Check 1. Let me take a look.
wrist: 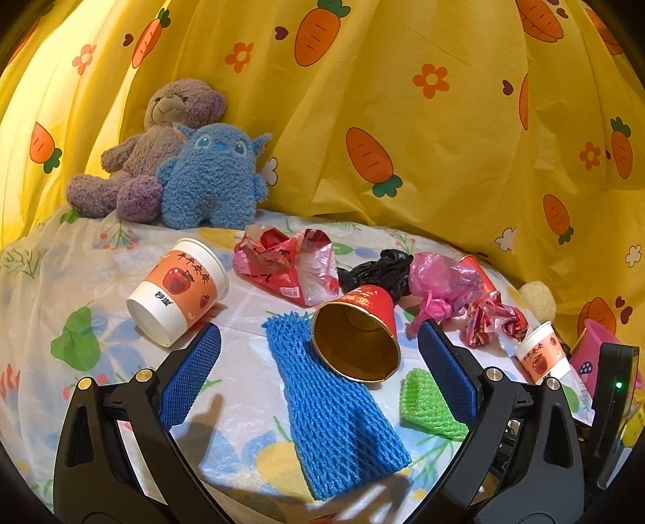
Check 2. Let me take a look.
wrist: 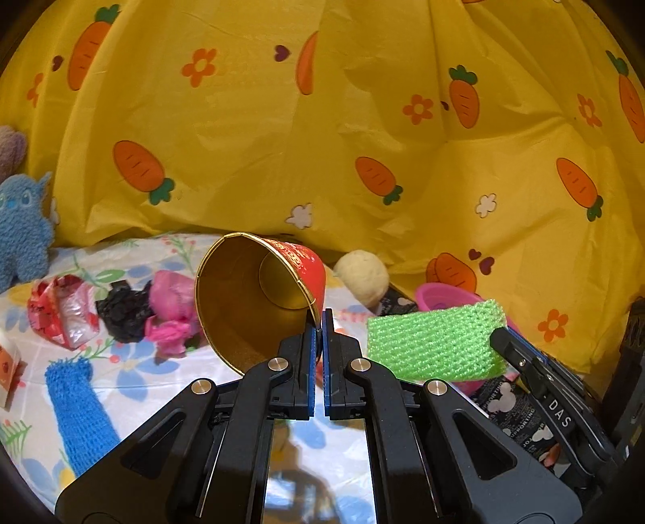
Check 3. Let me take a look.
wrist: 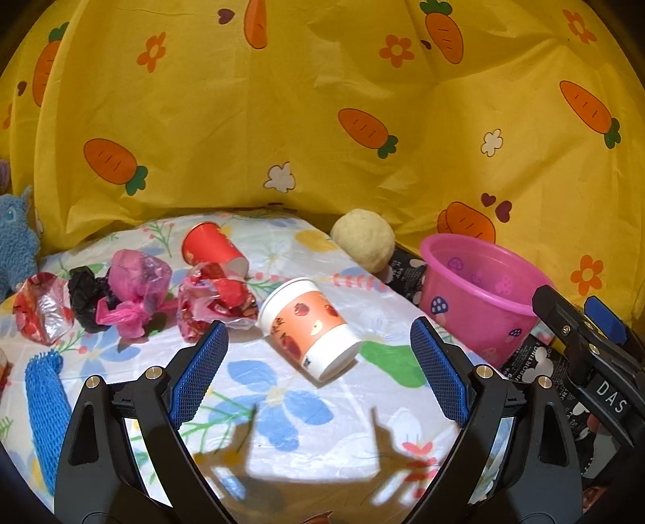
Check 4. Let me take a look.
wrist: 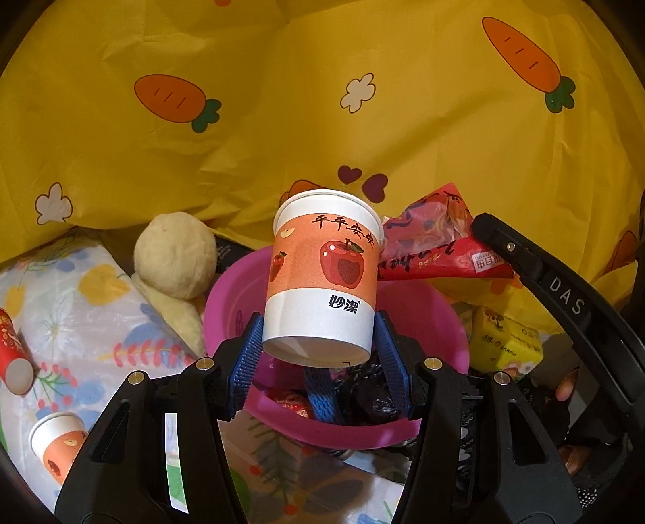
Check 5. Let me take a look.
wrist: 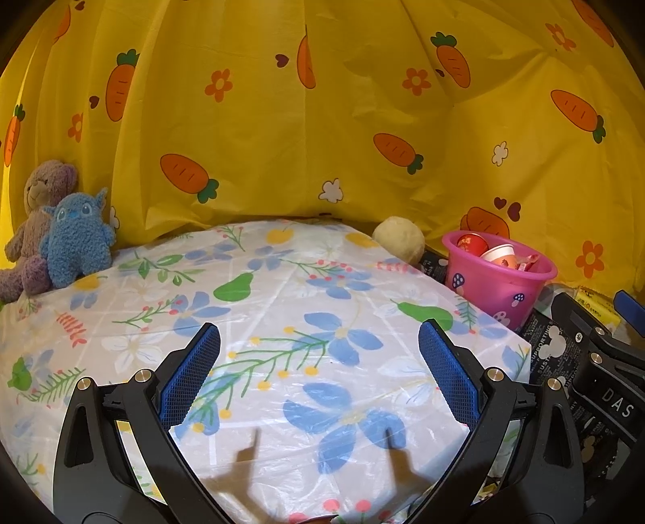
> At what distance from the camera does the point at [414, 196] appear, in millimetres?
707 mm
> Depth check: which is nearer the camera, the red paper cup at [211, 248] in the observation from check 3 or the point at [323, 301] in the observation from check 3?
The point at [323, 301] in the observation from check 3
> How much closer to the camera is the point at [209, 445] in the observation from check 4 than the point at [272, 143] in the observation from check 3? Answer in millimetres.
349 mm
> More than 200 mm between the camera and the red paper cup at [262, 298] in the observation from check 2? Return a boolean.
False
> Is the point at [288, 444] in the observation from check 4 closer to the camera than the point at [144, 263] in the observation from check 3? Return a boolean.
True
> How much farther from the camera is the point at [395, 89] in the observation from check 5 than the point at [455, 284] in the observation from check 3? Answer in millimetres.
291 mm
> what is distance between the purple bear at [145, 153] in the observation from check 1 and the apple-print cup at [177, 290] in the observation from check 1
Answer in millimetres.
408 mm
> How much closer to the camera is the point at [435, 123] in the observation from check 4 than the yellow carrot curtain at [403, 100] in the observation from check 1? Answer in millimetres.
137 mm
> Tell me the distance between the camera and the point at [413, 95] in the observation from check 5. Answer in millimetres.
538 mm
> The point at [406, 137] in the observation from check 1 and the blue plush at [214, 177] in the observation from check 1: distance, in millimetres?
379 mm
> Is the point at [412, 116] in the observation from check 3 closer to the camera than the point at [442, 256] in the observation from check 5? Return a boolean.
True
